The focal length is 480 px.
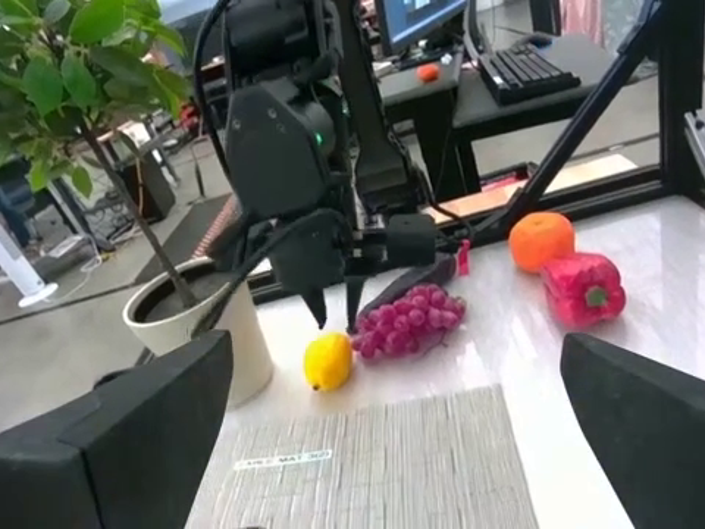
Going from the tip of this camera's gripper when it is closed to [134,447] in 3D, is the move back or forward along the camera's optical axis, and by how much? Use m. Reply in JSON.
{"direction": "back", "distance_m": 0.041}

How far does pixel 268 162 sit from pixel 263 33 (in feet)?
0.297

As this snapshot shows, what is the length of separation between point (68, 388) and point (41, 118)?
2336 mm

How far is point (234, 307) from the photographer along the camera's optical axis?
1.595 ft

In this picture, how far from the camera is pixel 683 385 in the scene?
0.076 metres

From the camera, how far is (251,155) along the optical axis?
0.291 m

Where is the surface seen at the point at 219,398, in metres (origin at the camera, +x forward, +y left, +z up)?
(0.098, 0.027, -0.028)

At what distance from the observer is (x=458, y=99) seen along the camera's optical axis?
1054mm

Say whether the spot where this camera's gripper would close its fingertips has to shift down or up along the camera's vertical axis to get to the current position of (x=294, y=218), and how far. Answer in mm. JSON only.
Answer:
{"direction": "up", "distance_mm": 51}

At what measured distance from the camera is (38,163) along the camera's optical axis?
0.441 metres

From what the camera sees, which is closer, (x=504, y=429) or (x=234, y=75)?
(x=234, y=75)

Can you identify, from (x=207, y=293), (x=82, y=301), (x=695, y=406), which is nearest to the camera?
(x=695, y=406)

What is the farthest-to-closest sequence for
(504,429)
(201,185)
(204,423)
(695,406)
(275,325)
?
(201,185), (275,325), (504,429), (204,423), (695,406)

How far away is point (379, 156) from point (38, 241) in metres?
4.227

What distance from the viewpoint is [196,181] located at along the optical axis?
15.221 ft

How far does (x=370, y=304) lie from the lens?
0.552m

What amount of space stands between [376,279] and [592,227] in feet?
0.934

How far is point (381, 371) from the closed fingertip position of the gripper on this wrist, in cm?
40.0

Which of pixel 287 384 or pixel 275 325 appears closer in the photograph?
pixel 287 384

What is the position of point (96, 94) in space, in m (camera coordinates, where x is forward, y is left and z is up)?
(0.371, 0.200, 0.132)

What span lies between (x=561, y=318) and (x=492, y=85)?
27.54 inches

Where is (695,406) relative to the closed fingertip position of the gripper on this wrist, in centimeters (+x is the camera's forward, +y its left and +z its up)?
(-4.0, -4.0, -0.1)

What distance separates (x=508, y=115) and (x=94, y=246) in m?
3.716

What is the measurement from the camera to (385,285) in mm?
635

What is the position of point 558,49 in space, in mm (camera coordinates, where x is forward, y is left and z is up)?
(1123, -491, 512)

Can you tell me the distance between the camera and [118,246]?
3.884m

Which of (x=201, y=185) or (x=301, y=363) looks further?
(x=201, y=185)
